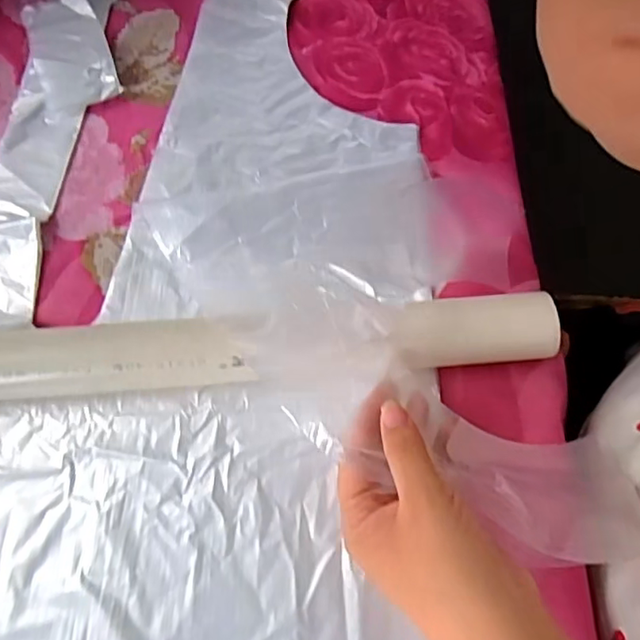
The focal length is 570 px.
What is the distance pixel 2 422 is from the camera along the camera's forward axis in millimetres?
350

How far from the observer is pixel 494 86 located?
1.413ft

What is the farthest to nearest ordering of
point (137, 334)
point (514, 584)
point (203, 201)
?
point (203, 201)
point (137, 334)
point (514, 584)

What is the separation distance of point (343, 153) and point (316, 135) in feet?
0.086

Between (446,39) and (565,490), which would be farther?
(446,39)

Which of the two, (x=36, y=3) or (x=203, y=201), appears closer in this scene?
(x=203, y=201)

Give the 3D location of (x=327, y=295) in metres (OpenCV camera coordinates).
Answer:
(0.004, -0.013, 0.293)

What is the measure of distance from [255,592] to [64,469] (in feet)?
0.419

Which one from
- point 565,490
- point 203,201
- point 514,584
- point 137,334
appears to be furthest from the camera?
point 203,201

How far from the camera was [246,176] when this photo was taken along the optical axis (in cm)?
39.8

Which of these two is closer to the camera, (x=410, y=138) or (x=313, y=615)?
(x=313, y=615)

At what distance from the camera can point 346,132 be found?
16.09 inches

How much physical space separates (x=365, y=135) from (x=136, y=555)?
304 mm

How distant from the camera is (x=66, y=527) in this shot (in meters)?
0.331

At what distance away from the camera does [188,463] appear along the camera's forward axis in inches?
13.36

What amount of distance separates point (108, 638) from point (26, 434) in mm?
120

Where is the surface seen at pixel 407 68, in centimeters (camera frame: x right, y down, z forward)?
(6.8, -19.6, 42.7)

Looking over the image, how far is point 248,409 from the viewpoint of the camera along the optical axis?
1.150ft

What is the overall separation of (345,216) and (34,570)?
0.891ft

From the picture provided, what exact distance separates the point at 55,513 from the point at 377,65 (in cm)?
37.6

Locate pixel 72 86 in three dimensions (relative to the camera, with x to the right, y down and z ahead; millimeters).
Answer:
(-181, -172, 413)

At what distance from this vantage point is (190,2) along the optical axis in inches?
17.53

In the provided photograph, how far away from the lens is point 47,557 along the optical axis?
32.6 centimetres
